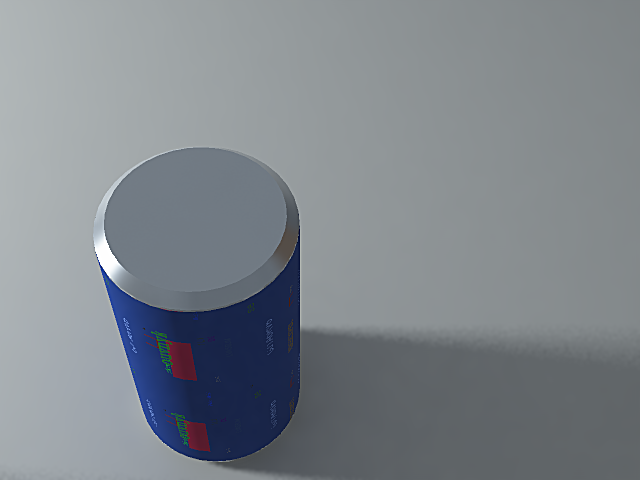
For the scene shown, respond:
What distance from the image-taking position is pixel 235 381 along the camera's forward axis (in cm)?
32.7

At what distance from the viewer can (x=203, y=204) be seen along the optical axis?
305 mm

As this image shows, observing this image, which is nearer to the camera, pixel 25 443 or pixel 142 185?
pixel 142 185

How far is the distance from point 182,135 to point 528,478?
239 mm

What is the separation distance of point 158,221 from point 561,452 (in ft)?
0.643

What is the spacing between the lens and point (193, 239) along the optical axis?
11.69 inches

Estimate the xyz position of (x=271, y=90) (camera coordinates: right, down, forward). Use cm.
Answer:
(-2.6, -8.0, 50.7)

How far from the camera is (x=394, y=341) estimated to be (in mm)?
417

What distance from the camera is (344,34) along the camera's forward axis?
1.750ft

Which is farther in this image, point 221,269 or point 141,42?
point 141,42

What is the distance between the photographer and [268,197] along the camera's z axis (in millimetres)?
307

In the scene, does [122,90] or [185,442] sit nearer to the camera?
[185,442]

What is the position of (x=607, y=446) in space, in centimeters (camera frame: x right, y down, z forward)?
(11.8, 8.5, 38.9)

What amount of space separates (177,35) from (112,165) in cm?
9.9

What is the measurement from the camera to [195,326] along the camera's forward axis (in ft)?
0.964

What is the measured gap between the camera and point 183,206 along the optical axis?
30.5 centimetres

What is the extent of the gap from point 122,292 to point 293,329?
0.229ft
